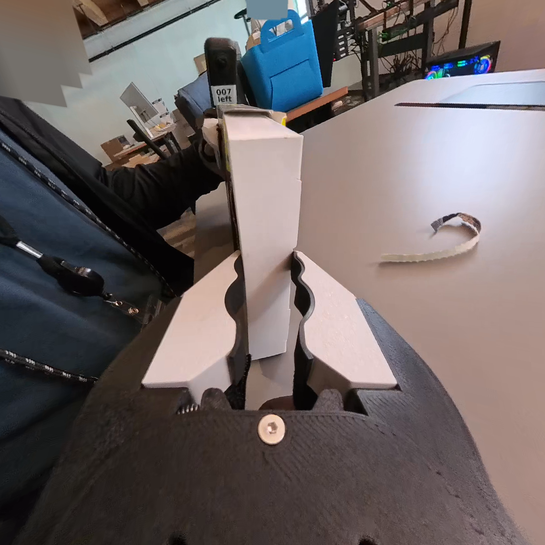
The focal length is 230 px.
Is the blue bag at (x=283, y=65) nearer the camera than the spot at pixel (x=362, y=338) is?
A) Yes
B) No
B) No

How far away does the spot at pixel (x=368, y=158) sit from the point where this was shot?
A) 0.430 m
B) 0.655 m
A) 0.430 m

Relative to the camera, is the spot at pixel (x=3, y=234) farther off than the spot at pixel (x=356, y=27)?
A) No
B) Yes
A) No

